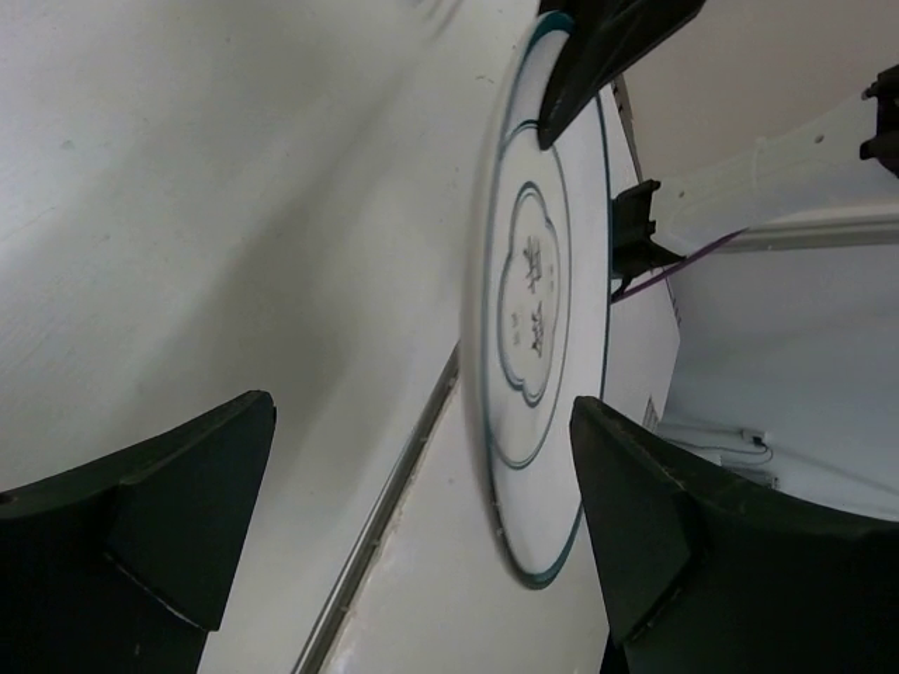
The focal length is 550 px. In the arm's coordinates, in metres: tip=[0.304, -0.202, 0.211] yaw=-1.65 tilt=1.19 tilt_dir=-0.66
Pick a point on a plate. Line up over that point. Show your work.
Plate: at (535, 308)
Spot straight below the gripper: (102, 376)
Error right in the picture ≈ 0.059 m
Error up in the picture ≈ 0.029 m
Picture right, in the arm's axes = (cos(yaw), sin(yaw)) = (cos(-1.65), sin(-1.65)) = (-0.079, -0.997)
Picture up, in the arm's axes = (-sin(yaw), cos(yaw)) = (0.997, -0.079)
Move = error right × picture right + error up × picture up = 0.059 × (-0.079, -0.997) + 0.029 × (0.997, -0.079) = (0.024, -0.061) m
Target = tip + move = (0.304, -0.202) + (0.024, -0.061) = (0.328, -0.263) m
Length of the move = √(0.024² + (-0.061)²) = 0.066 m
Lined up already (within 0.02 m)? 0.066 ≥ 0.02, so no
